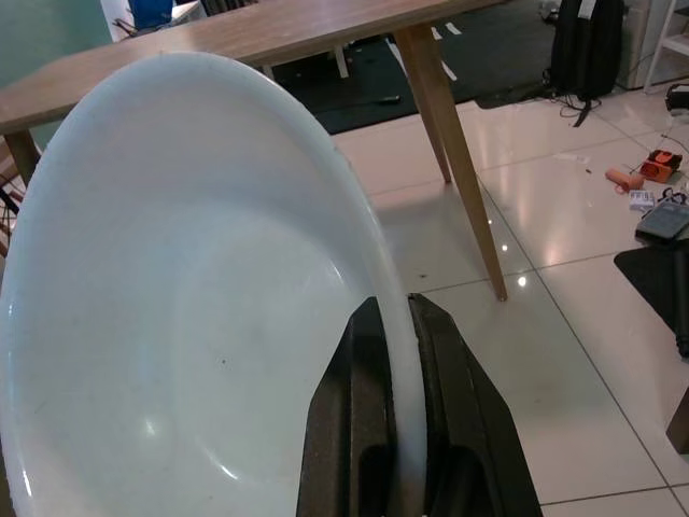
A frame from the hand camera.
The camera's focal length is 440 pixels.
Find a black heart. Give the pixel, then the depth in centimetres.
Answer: This photo doesn't show any black heart.
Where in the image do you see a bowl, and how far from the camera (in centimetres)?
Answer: (194, 324), 14 cm
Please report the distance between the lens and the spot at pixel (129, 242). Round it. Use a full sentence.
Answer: The camera depth at the spot at pixel (129, 242) is 13 cm.
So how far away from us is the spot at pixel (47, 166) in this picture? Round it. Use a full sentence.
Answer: Measured from the camera, the spot at pixel (47, 166) is 11 cm away.
